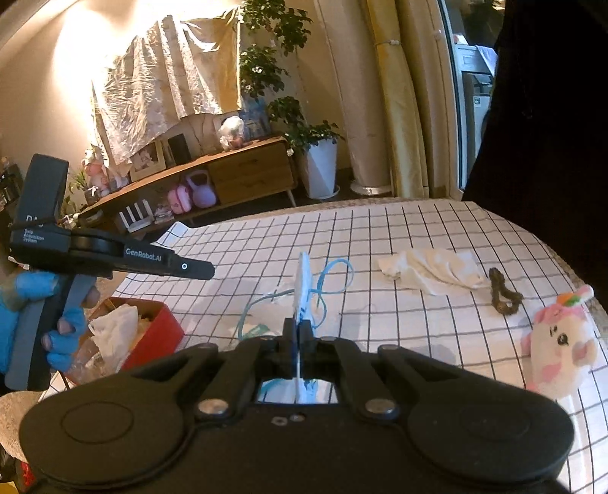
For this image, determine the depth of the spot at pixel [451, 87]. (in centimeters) That's 112.6 cm.
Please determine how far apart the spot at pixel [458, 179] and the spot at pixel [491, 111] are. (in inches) Estimated: 38.0 in.
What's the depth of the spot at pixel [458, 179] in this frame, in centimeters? The spot at pixel [458, 179] sits about 140.6 cm away.
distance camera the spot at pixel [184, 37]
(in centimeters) It's roughly 133.9 cm from the lens.
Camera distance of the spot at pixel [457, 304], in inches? 13.5 in or so.
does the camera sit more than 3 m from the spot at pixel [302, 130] no
